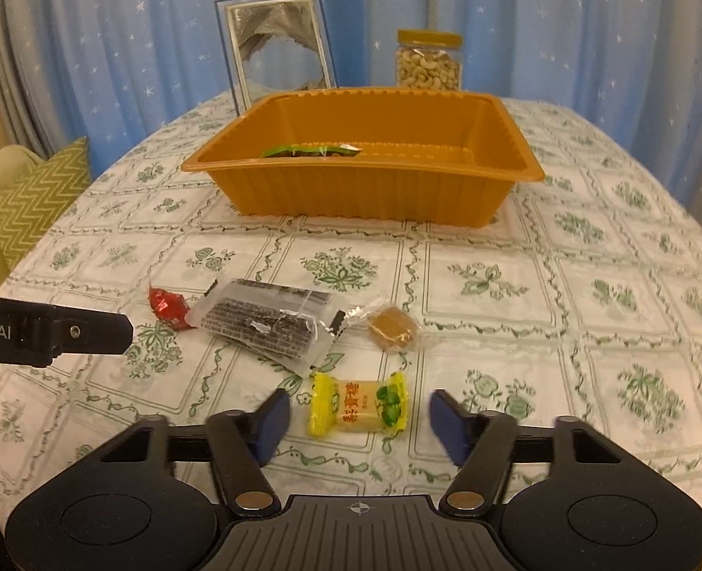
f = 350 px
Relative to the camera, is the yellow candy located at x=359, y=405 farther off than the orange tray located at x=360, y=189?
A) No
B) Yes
A)
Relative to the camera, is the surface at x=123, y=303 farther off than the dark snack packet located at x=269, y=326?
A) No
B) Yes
B)
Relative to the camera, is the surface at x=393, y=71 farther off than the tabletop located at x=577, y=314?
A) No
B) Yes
B)
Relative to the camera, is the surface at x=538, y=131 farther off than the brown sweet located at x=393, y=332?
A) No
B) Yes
B)
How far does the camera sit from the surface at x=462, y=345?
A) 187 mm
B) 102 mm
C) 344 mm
A)
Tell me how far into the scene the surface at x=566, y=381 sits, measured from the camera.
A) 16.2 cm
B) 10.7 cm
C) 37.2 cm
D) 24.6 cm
A)
